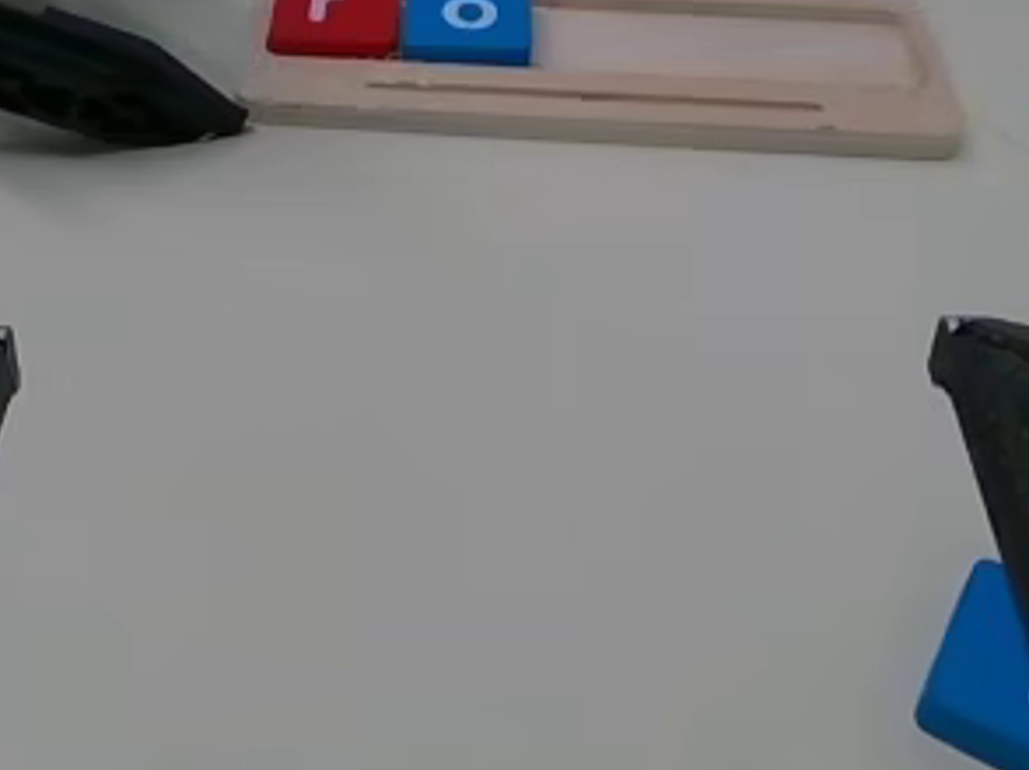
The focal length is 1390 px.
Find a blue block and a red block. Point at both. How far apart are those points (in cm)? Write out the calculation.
Blue block: pixel (470, 22), depth: about 35.0 cm
Red block: pixel (344, 15), depth: about 35.2 cm
Offset in the image plane: about 3.2 cm
Depth offset = 35.2 - 35.0 = 0.2 cm
Total distance = sqrt(offset in the image plane^2 + depth offset^2) = sqrt(3.2^2 + 0.2^2) = 3.2 cm
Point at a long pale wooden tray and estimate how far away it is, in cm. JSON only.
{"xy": [782, 117], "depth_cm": 32.3}
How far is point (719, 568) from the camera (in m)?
0.237
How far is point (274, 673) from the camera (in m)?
0.224
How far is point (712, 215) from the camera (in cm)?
30.8
